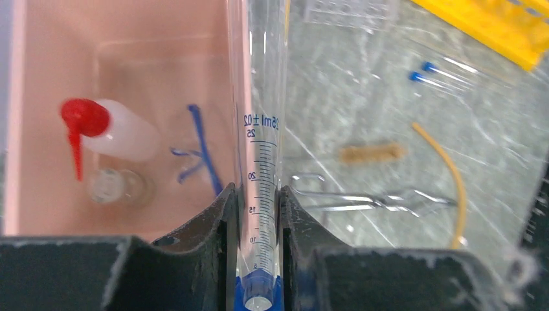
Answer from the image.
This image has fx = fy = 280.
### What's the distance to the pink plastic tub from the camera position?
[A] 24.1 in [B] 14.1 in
B

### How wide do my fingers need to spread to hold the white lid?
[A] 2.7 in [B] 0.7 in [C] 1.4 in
C

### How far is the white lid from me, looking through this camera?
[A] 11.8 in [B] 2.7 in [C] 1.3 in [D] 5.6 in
A

